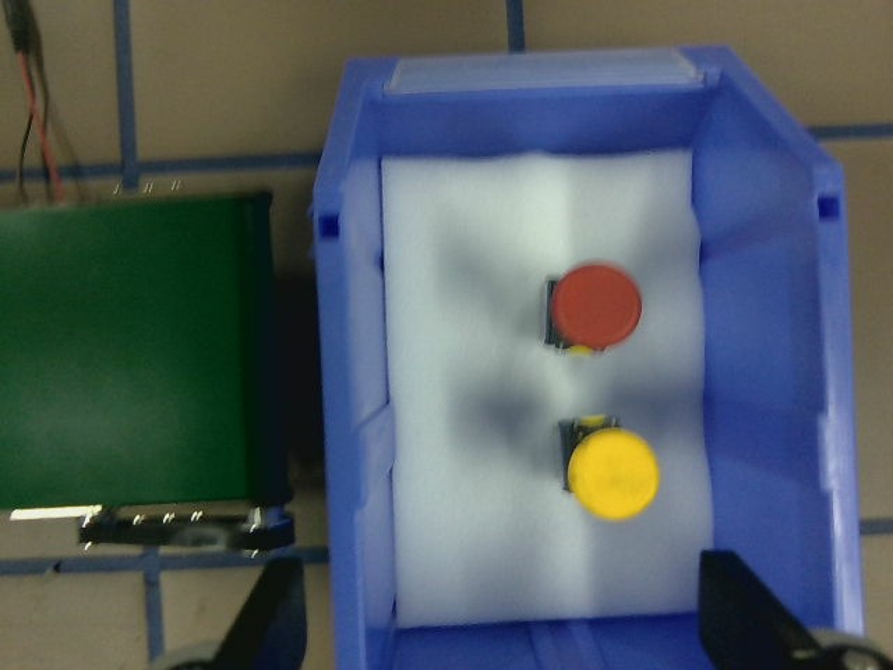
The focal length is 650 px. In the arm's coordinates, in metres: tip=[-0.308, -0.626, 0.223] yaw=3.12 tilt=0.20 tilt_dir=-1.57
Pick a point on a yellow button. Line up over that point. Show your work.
Yellow button: at (611, 468)
Going straight down, the gripper lands at: (475, 474)
Offset right in the image ≈ 0.056 m
Offset up in the image ≈ 0.011 m
Image right, in the arm's axes = (cos(yaw), sin(yaw)) = (cos(3.12), sin(3.12)) = (-1.000, 0.022)
Image up, in the arm's axes = (-sin(yaw), cos(yaw)) = (-0.022, -1.000)
Move = offset right * image right + offset up * image up = 0.056 * (-1.000, 0.022) + 0.011 * (-0.022, -1.000) = (-0.056, -0.010) m
Goal = tip + move = (-0.308, -0.626) + (-0.056, -0.010) = (-0.364, -0.636) m
Distance to move = sqrt((-0.056)^2 + (-0.010)^2) = 0.057 m
Lined up before moving (within 0.02 m)? 0.057 >= 0.02, so no
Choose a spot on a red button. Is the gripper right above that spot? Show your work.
Red button: at (596, 300)
Going straight down, the gripper lands at: (475, 474)
Offset right in the image ≈ 0.050 m
Offset up in the image ≈ 0.081 m
Image right, in the arm's axes = (cos(yaw), sin(yaw)) = (cos(3.12), sin(3.12)) = (-1.000, 0.022)
Image up, in the arm's axes = (-sin(yaw), cos(yaw)) = (-0.022, -1.000)
Move = offset right * image right + offset up * image up = 0.050 * (-1.000, 0.022) + 0.081 * (-0.022, -1.000) = (-0.052, -0.080) m
Goal = tip + move = (-0.308, -0.626) + (-0.052, -0.080) = (-0.360, -0.706) m
Distance to move = sqrt((-0.052)^2 + (-0.080)^2) = 0.095 m
Lined up (within 0.02 m)? 0.095 >= 0.02, so no
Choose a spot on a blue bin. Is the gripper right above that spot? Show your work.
Blue bin: at (768, 189)
Going straight down, the gripper lands at: (475, 474)
Offset right in the image ≈ 0.129 m
Offset up in the image ≈ 0.130 m
Image right, in the arm's axes = (cos(yaw), sin(yaw)) = (cos(3.12), sin(3.12)) = (-1.000, 0.022)
Image up, in the arm's axes = (-sin(yaw), cos(yaw)) = (-0.022, -1.000)
Move = offset right * image right + offset up * image up = 0.129 * (-1.000, 0.022) + 0.130 * (-0.022, -1.000) = (-0.132, -0.127) m
Goal = tip + move = (-0.308, -0.626) + (-0.132, -0.127) = (-0.440, -0.753) m
Distance to move = sqrt((-0.132)^2 + (-0.127)^2) = 0.183 m
Lined up (within 0.02 m)? 0.183 >= 0.02, so no
